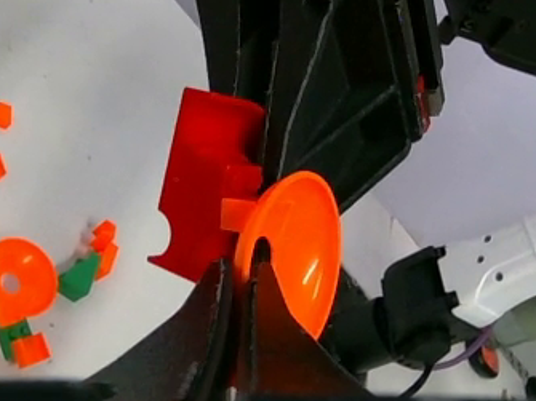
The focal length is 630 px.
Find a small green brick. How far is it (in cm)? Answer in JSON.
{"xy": [76, 281], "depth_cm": 39.9}
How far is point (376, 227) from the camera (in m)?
0.825
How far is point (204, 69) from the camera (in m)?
0.669
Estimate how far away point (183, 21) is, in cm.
67.9
